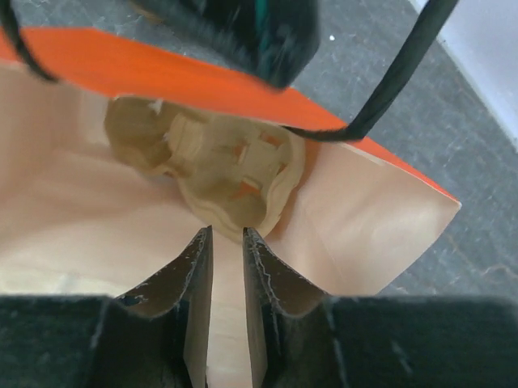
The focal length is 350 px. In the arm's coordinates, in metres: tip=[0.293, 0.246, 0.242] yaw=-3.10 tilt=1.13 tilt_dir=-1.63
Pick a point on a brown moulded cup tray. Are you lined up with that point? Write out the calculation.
Brown moulded cup tray: pixel (214, 162)
Spot straight below the gripper: (184, 259)
Offset right in the image ≈ 0.017 m
Offset up in the image ≈ 0.080 m
Image right, in the arm's axes = (cos(yaw), sin(yaw)) = (cos(-3.10), sin(-3.10)) = (-0.999, -0.042)
Image up, in the arm's axes = (-sin(yaw), cos(yaw)) = (0.042, -0.999)
Move = offset right * image right + offset up * image up = 0.017 * (-0.999, -0.042) + 0.080 * (0.042, -0.999) = (-0.014, -0.081) m
Target = tip + move = (0.293, 0.246) + (-0.014, -0.081) = (0.279, 0.165) m
Length of the move = sqrt((-0.014)^2 + (-0.081)^2) = 0.082 m
Lined up (within 0.02 m)? 0.082 >= 0.02, so no
